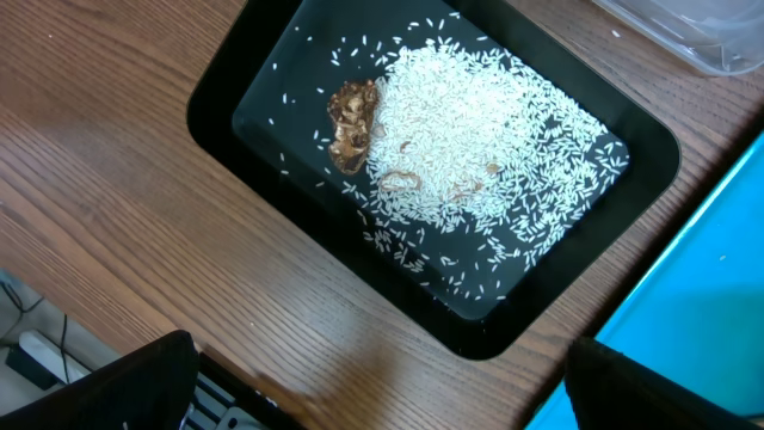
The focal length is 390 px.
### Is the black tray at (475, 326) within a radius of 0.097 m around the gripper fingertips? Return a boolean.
false

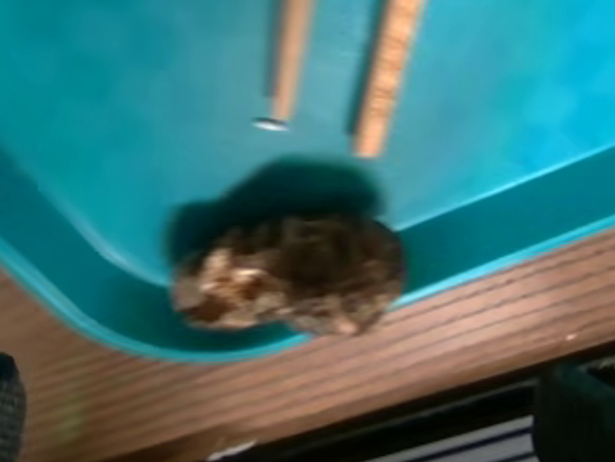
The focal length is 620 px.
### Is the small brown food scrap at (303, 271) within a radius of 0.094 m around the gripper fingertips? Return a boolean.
true

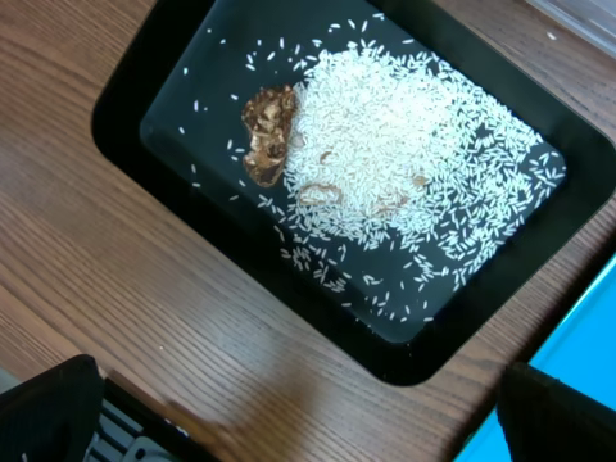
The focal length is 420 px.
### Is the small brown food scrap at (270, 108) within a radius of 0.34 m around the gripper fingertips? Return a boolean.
true

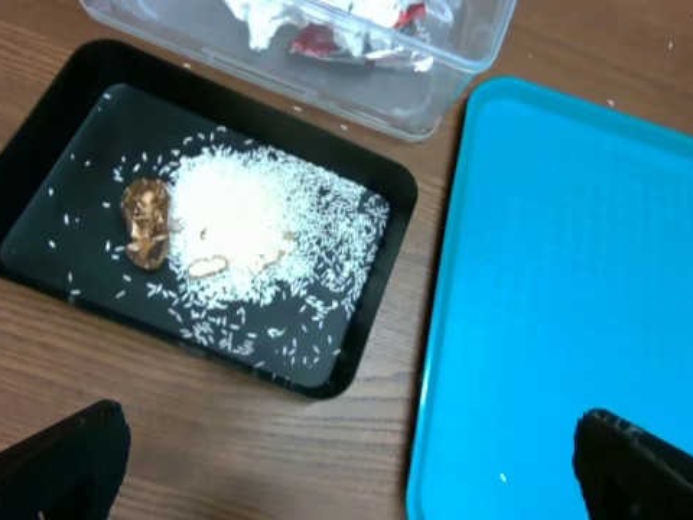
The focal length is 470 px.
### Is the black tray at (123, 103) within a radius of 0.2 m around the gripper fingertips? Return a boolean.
false

